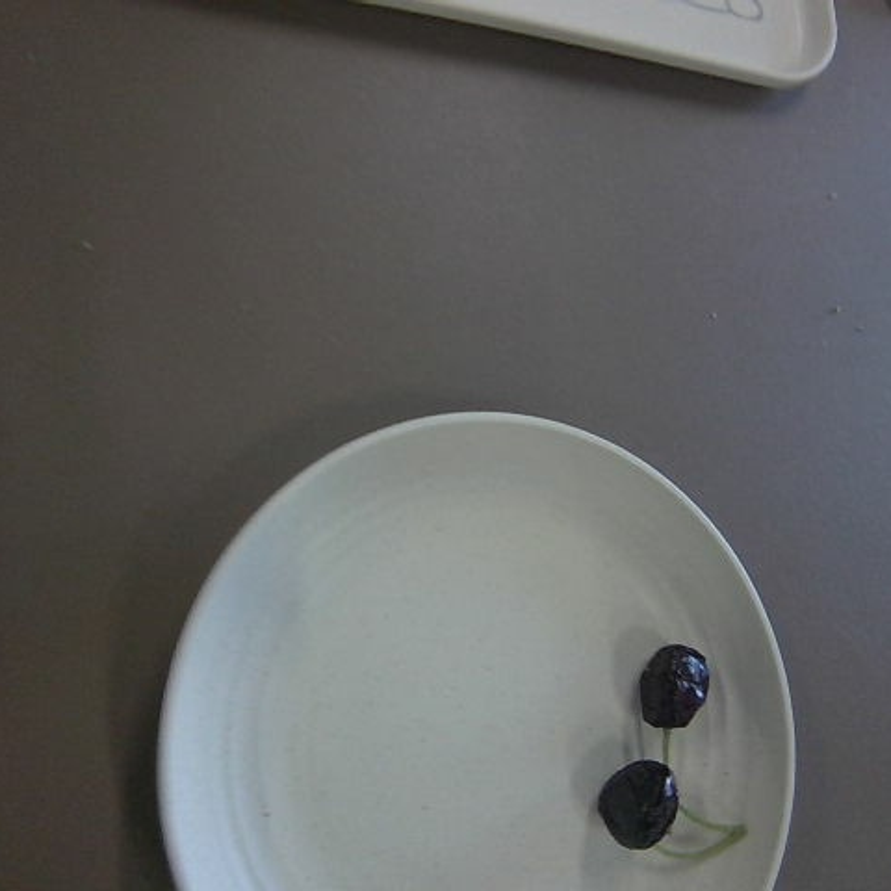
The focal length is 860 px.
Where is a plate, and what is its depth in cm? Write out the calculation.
Pixel: (403, 713)
Endpoints: (177, 652), (776, 652)
Size in pixels = 776 − 177 = 599 px
True size ≈ 18.8 cm
Distance = focal length × true size / size in pixels = 860 × 18.8 / 599 = 27.0 cm
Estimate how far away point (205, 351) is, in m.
0.254
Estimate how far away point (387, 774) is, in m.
0.252
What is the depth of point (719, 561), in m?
0.289
